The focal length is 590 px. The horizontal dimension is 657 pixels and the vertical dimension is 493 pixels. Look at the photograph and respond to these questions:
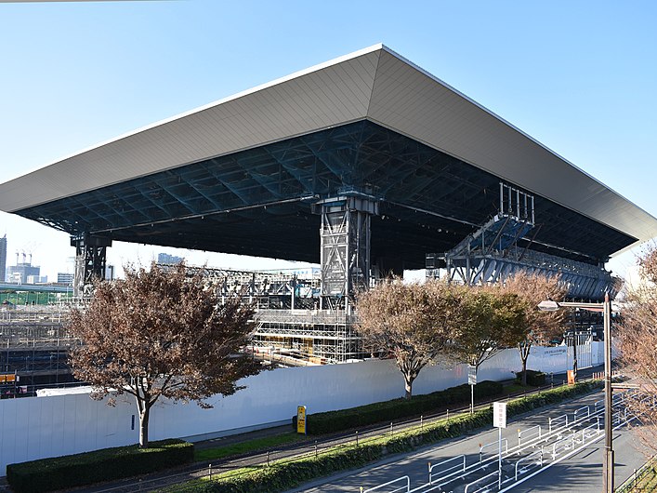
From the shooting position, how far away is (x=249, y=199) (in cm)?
5967

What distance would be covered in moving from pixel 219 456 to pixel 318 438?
5.38 metres

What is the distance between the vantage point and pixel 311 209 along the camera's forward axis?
2144 inches

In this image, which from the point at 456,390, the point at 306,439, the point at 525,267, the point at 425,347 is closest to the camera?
the point at 306,439

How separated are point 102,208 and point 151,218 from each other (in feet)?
25.1

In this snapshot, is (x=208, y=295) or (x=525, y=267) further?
(x=525, y=267)

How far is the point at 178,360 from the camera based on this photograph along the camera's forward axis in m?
20.7

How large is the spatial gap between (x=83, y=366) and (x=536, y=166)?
2151 inches

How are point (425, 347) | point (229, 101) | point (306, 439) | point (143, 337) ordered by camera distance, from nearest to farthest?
point (143, 337), point (306, 439), point (425, 347), point (229, 101)

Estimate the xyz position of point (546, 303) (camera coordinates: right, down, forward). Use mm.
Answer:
(5399, 1412, 14497)

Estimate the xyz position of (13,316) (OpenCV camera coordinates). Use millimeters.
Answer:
(-29065, 6470, 53995)

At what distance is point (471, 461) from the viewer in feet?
79.6

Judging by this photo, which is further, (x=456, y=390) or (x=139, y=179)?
(x=139, y=179)

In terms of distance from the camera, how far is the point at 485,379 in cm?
4787

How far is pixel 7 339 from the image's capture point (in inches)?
1669

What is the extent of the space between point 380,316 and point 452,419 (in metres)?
6.85

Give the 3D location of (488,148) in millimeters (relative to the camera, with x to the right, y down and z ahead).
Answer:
(15040, -9227, 55160)

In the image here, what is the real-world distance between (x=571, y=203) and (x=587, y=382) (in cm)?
3882

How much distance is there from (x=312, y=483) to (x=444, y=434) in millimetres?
9822

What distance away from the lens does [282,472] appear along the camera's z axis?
20.5 meters

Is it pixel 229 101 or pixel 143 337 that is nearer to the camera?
pixel 143 337

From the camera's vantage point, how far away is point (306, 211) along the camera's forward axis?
6049 cm

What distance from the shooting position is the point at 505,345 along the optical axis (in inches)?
1621
